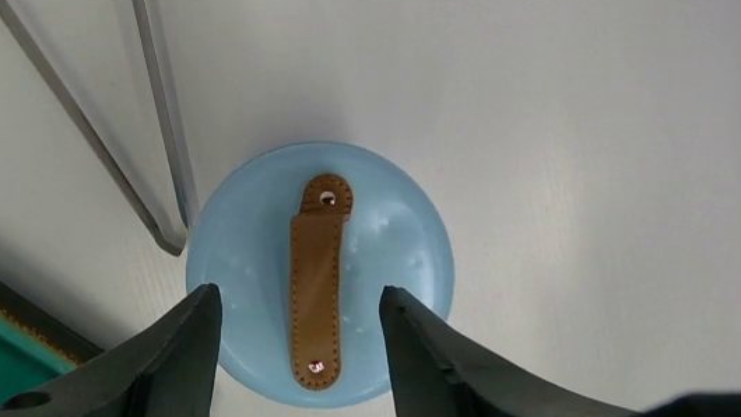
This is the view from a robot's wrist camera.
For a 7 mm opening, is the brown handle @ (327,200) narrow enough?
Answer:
No.
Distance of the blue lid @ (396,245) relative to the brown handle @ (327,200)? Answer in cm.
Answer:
3.2 cm.
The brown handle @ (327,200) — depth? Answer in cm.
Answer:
20.5 cm.
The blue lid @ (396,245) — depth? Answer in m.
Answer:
0.212 m.
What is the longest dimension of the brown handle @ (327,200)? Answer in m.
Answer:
0.081 m.
